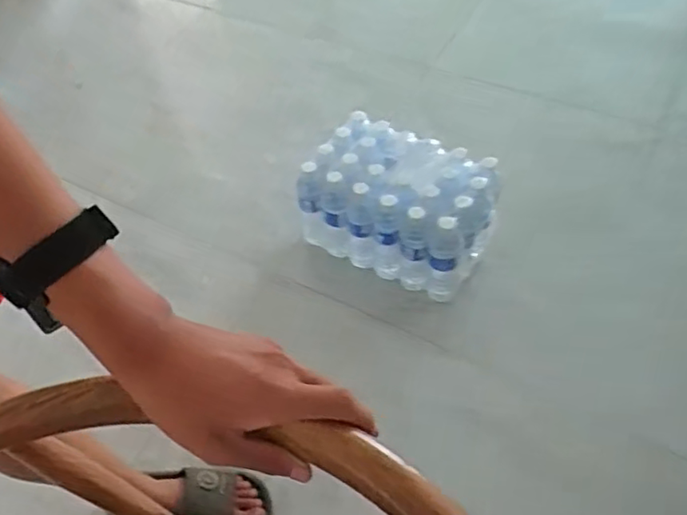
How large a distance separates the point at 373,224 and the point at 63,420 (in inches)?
31.21

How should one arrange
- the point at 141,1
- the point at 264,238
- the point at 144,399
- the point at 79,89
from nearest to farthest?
the point at 144,399
the point at 264,238
the point at 79,89
the point at 141,1

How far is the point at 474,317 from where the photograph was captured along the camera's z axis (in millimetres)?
1162

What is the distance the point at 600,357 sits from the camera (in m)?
1.06

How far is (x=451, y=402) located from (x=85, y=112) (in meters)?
1.25

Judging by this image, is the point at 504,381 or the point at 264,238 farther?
the point at 264,238

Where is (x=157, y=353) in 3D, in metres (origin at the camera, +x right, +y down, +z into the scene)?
(-0.108, 0.056, 0.349)

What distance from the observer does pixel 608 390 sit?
1.03m

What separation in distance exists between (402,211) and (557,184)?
957 mm

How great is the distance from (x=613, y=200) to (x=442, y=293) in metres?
1.00

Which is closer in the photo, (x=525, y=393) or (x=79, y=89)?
(x=525, y=393)

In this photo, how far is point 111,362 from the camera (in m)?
0.35

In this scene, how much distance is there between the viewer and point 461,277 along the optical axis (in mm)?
1202

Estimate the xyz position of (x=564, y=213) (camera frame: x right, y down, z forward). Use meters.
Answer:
(0.695, -0.139, 1.884)

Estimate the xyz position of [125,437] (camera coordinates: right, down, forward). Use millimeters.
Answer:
(-381, 316, 1050)

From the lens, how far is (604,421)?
3.296 feet

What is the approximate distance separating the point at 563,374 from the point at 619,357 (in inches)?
3.86

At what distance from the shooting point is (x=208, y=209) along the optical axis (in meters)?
1.46

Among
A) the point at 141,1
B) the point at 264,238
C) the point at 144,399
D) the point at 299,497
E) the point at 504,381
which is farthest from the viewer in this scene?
the point at 141,1

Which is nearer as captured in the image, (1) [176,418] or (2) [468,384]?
(1) [176,418]

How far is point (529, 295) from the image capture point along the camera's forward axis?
115.2 centimetres

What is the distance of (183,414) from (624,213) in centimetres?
184.9

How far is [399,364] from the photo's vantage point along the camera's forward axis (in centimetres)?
114.2
